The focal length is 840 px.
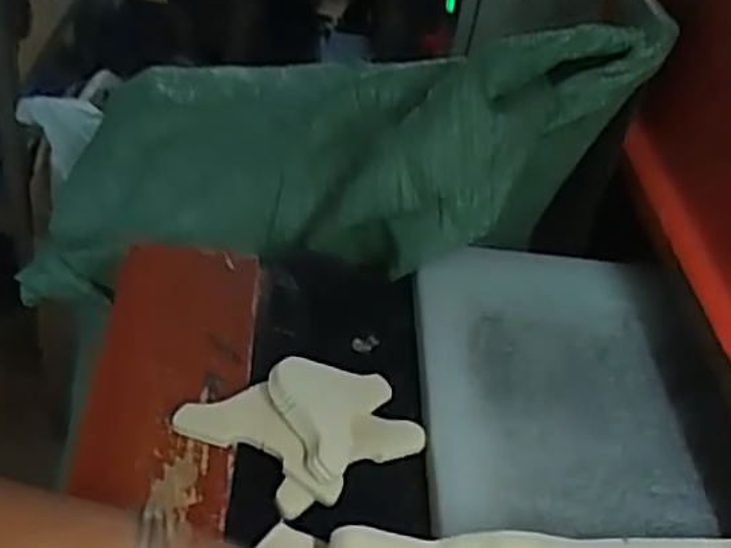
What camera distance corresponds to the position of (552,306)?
2.301 feet

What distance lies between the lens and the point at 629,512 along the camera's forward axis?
0.566 m

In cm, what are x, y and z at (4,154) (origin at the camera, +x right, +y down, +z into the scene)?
(-60.9, -20.2, 141.7)

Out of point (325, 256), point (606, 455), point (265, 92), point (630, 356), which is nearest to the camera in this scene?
point (606, 455)

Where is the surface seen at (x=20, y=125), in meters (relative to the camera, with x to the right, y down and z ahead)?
(-0.560, -0.241, 1.365)

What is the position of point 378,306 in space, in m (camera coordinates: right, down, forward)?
(0.012, 0.028, 0.733)

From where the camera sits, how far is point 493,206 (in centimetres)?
67.4

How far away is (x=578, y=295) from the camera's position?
2.341ft

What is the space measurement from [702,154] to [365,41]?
1553 millimetres

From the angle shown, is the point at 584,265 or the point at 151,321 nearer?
the point at 151,321

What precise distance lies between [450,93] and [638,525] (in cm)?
37.6

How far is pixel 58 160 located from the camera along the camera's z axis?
1.345 metres

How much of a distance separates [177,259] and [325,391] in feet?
0.618

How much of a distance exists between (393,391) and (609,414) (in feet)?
0.528

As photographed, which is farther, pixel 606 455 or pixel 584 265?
pixel 584 265

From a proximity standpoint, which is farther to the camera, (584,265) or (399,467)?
(584,265)

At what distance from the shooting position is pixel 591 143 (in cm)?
75.2

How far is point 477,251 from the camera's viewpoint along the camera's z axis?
28.81 inches

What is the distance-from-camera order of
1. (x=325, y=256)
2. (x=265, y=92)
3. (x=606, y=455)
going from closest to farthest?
(x=606, y=455) < (x=325, y=256) < (x=265, y=92)

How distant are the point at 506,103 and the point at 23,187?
1051mm

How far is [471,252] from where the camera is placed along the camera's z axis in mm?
727

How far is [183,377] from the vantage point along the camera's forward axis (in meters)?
0.616

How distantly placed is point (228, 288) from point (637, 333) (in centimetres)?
33.7
